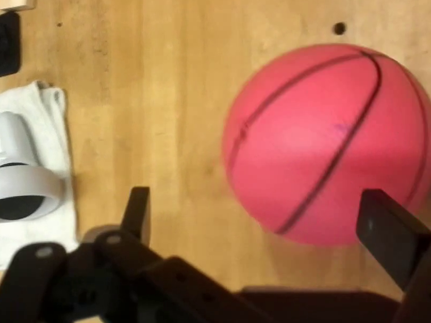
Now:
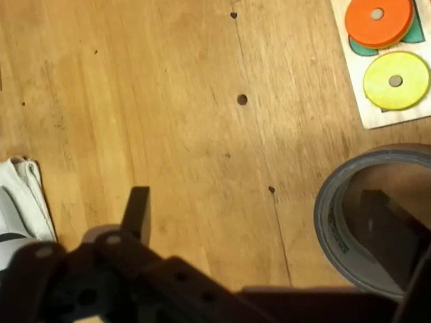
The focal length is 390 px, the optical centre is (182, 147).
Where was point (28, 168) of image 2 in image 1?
[53, 95]
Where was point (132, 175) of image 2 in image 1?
[182, 109]
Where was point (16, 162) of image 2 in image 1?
[41, 87]
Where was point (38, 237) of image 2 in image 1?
[51, 173]
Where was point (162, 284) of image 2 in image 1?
on the gripper
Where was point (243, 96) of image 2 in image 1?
[341, 24]
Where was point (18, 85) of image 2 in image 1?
[56, 3]
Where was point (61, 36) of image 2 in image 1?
out of view
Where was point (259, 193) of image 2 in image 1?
hidden
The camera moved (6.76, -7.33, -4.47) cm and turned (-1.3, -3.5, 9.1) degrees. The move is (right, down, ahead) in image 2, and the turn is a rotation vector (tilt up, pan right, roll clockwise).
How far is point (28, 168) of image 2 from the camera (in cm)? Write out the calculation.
In image 1: (53, 95)
Lens distortion: small
With the camera's turn undone = (53, 95) rotated by (1.3, 3.5, -9.1) degrees = (71, 106)
Parallax in y = 106 − 168 = -62 px
Pixels from centre = 106 − 147 = -41 px
Depth = (focal length × move down − pixels from centre × move ahead) ÷ parallax = (390 × (-7.33) − (-41) × (-4.47)) ÷ (-62) = (-2858.7 − 183.27) ÷ (-62) = -3041.97 ÷ (-62) = 49.1 cm
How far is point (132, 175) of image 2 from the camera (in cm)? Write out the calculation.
In image 1: (182, 109)
Lens distortion: small
With the camera's turn undone = (182, 109) rotated by (1.3, 3.5, -9.1) degrees = (199, 99)
Parallax in y = 99 − 175 = -76 px
Pixels from centre = 99 − 147 = -48 px
Depth = (focal length × move down − pixels from centre × move ahead) ÷ parallax = (390 × (-7.33) − (-48) × (-4.47)) ÷ (-76) = (-2858.7 − 214.56) ÷ (-76) = -3073.26 ÷ (-76) = 40.4 cm
